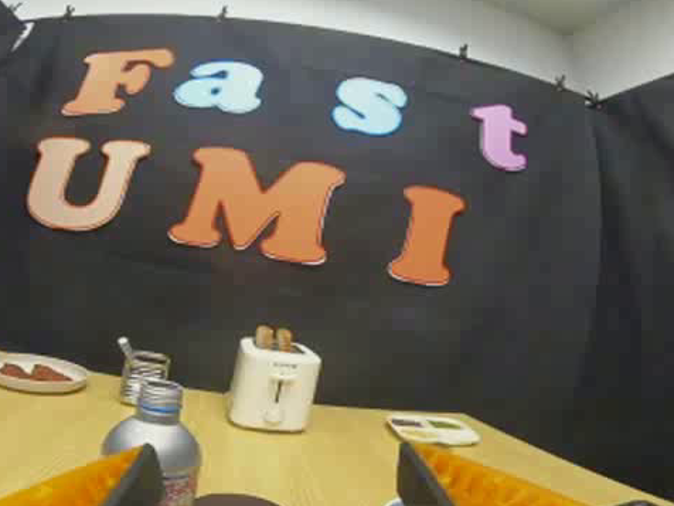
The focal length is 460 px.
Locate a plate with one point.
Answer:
[31,373]

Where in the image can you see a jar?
(143, 376)

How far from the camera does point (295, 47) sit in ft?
3.493

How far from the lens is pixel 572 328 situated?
3.442ft

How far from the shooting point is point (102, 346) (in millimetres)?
903

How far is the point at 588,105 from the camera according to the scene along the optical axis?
118.8 cm

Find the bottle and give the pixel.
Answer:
(162, 479)

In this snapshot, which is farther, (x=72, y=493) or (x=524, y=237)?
(x=524, y=237)

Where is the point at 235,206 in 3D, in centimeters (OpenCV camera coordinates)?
(-21.6, -11.8, 98.4)

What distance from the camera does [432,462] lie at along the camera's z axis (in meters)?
0.124

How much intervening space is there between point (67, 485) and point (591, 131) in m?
1.415

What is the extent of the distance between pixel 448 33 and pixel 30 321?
5.020 feet

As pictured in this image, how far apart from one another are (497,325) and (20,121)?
1.303 meters

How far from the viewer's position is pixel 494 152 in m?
1.104

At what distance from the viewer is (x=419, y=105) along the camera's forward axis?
1.080 metres

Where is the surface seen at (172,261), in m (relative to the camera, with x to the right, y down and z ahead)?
(-0.352, 0.017, 0.950)

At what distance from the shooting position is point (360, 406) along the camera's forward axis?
0.959 meters

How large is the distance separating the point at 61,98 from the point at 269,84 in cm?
52.9

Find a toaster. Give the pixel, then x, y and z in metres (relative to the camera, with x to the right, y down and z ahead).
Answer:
[273, 383], at (-0.090, 0.221, 0.657)

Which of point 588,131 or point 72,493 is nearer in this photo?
point 72,493

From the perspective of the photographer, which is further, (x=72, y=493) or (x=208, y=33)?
(x=208, y=33)
